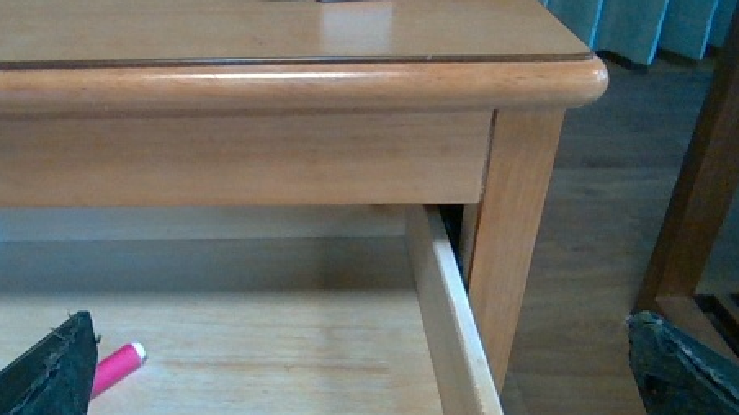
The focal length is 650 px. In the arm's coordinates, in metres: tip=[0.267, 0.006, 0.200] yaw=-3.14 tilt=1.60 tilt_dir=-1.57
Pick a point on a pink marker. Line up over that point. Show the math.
Pink marker: pixel (115, 366)
Where the gripper would land: below the picture
Offset right in the picture ≈ -0.131 m
Offset up in the picture ≈ 0.225 m
Picture right, in the arm's axes = (cos(yaw), sin(yaw)) = (cos(-3.14), sin(-3.14)) = (-1.000, -0.002)
Picture up, in the arm's axes = (-sin(yaw), cos(yaw)) = (0.002, -1.000)
Move = offset right * picture right + offset up * picture up = -0.131 * (-1.000, -0.002) + 0.225 * (0.002, -1.000) = (0.131, -0.225) m
Goal = tip + move = (0.267, 0.006) + (0.131, -0.225) = (0.398, -0.219) m
Length of the move = sqrt(0.131^2 + (-0.225)^2) = 0.260 m
Already lined up (within 0.02 m)? 0.260 >= 0.02, so no
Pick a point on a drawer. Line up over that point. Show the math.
Drawer: pixel (445, 325)
Where the gripper would land: below the picture
Offset right in the picture ≈ 0.069 m
Offset up in the picture ≈ 0.209 m
Picture right, in the arm's axes = (cos(yaw), sin(yaw)) = (cos(-3.14), sin(-3.14)) = (-1.000, -0.002)
Picture up, in the arm's axes = (-sin(yaw), cos(yaw)) = (0.002, -1.000)
Move = offset right * picture right + offset up * picture up = 0.069 * (-1.000, -0.002) + 0.209 * (0.002, -1.000) = (-0.069, -0.209) m
Goal = tip + move = (0.267, 0.006) + (-0.069, -0.209) = (0.198, -0.203) m
Length of the move = sqrt((-0.069)^2 + (-0.209)^2) = 0.220 m
Already lined up (within 0.02 m)? 0.220 >= 0.02, so no
